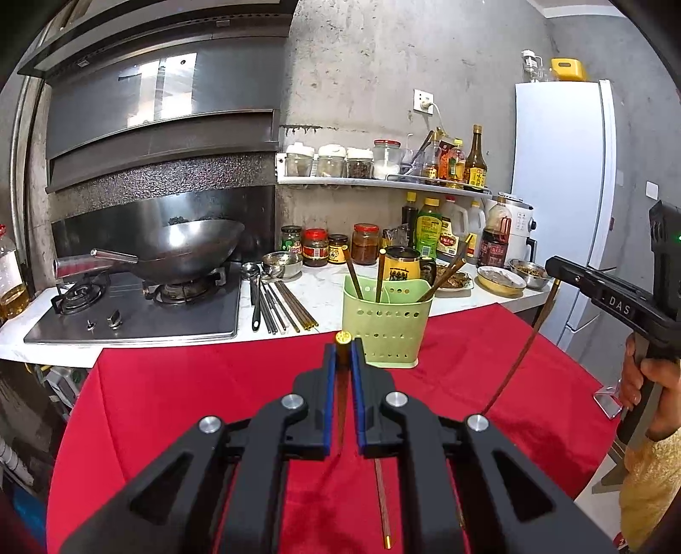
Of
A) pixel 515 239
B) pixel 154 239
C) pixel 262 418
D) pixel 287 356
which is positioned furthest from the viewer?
pixel 515 239

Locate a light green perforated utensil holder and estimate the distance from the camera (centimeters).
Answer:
[387,326], 39.4 centimeters

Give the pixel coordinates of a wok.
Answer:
[187,252]

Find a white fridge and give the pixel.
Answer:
(562, 205)

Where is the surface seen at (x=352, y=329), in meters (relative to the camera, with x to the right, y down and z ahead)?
(0.020, 0.064, 0.400)

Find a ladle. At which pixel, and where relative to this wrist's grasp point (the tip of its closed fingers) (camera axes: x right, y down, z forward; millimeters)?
(256, 315), offset (-182, 27, 424)

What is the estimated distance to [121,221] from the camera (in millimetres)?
631

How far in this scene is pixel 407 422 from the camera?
0.068 metres

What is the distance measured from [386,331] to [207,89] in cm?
78.7

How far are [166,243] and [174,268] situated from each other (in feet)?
0.839

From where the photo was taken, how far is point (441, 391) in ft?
1.227

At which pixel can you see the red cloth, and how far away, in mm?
(179, 396), 320 mm

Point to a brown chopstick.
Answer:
[341, 409]

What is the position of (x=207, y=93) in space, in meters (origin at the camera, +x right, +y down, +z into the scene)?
(-0.378, -0.556, 0.525)

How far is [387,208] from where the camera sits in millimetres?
906

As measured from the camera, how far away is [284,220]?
825 millimetres

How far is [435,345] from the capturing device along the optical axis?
19.10 inches

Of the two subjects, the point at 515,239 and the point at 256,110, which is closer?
the point at 256,110

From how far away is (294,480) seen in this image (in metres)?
0.237

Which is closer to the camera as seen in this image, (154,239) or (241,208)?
(154,239)

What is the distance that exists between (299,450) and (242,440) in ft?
0.058

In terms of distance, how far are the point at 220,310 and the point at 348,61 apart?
0.862 m

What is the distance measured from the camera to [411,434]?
6.3 centimetres
